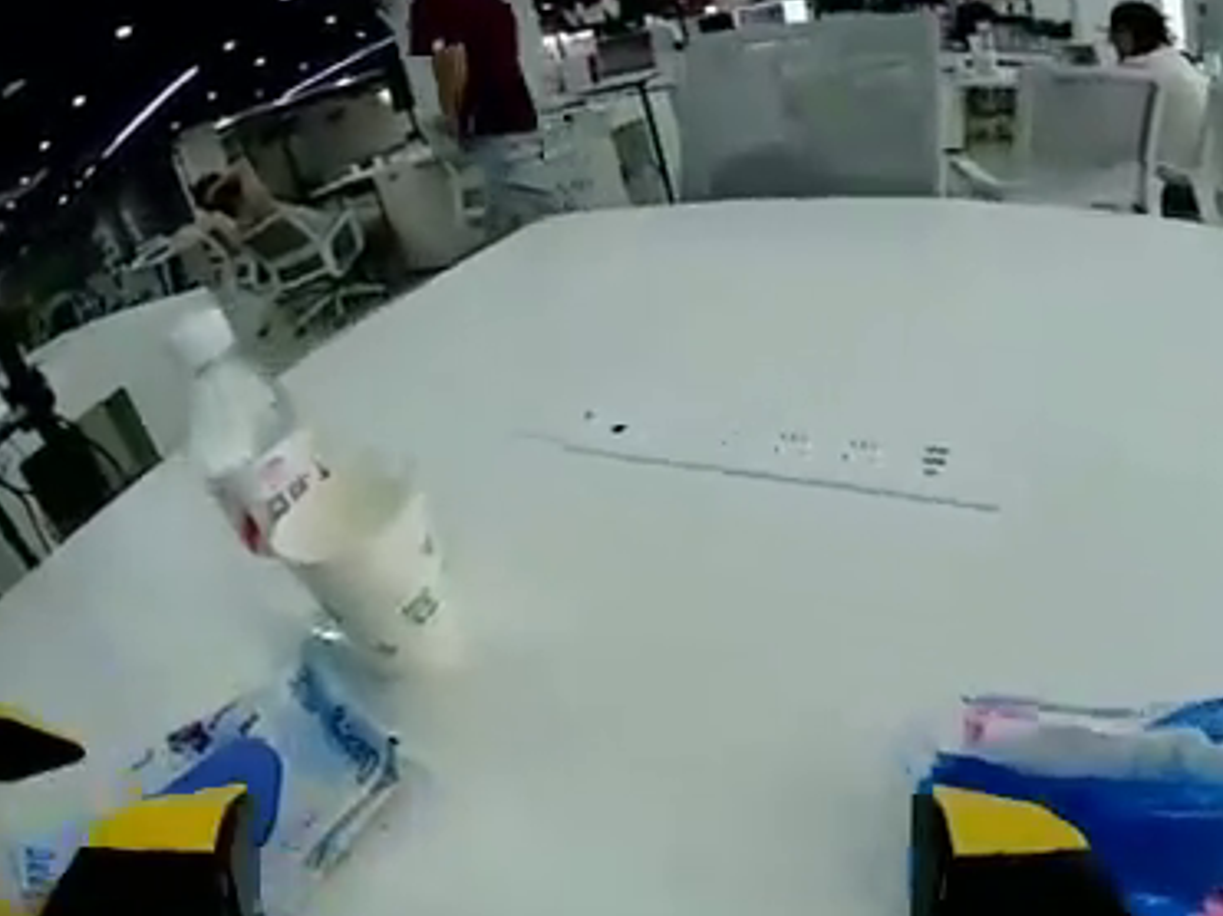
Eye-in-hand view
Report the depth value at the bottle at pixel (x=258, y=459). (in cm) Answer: ~30.0 cm
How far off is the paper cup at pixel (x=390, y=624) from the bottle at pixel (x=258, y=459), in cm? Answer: ~9.8 cm
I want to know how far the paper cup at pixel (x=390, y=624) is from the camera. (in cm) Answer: ~30.0 cm
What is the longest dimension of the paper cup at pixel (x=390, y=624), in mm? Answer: ~107 mm
